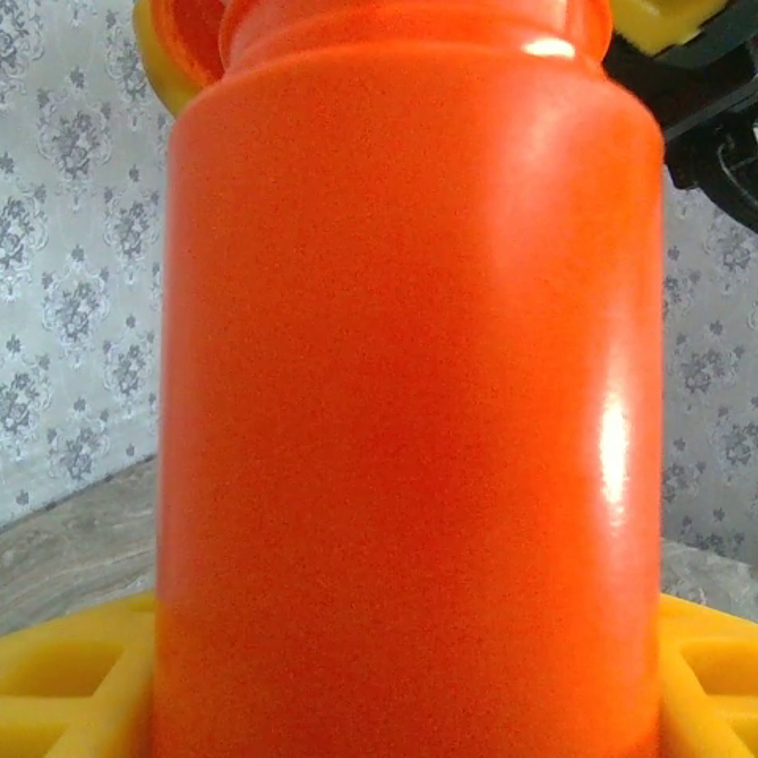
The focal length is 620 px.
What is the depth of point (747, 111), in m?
0.15
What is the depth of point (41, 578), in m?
0.44
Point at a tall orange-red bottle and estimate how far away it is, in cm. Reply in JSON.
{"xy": [408, 564], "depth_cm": 4.7}
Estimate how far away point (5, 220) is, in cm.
43.5
